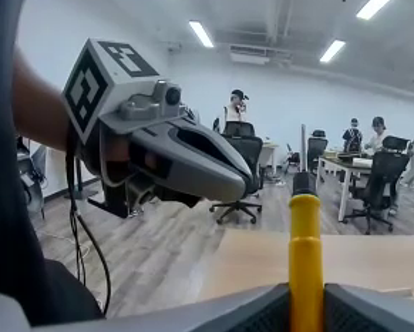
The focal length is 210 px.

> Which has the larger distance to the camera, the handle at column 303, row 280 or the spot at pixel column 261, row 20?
Of the handle at column 303, row 280 and the spot at pixel column 261, row 20, the one with the larger depth is the spot at pixel column 261, row 20.
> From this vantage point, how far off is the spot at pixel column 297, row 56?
Along the camera's viewing axis, the spot at pixel column 297, row 56 is 4.66m out.
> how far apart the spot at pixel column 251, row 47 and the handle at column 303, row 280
The straight-line distance between the spot at pixel column 251, row 47 and the handle at column 303, row 280 is 5.45m.
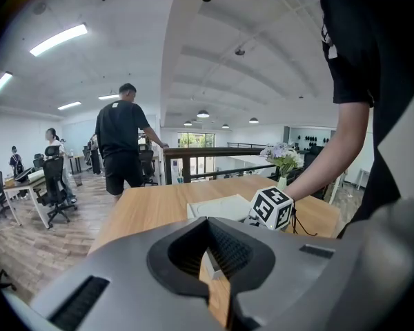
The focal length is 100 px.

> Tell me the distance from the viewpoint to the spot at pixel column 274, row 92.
From the lens, the spot at pixel column 274, row 92 is about 3.82m away.
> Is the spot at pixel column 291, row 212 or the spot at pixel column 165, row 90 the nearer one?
Out of the spot at pixel column 291, row 212 and the spot at pixel column 165, row 90, closest to the camera is the spot at pixel column 291, row 212.
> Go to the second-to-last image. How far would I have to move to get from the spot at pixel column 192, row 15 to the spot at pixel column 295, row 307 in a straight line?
The vector from the spot at pixel column 192, row 15 to the spot at pixel column 295, row 307 has a length of 5.10m.
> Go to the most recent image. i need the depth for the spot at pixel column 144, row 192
The distance between the lens and the spot at pixel column 144, row 192 is 0.61m.
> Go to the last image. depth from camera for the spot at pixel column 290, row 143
By my estimate, the spot at pixel column 290, row 143 is 0.51m from the camera.
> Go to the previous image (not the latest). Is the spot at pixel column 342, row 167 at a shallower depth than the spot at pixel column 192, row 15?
yes
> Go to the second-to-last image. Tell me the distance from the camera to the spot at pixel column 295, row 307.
The distance from the camera to the spot at pixel column 295, row 307 is 0.09m.
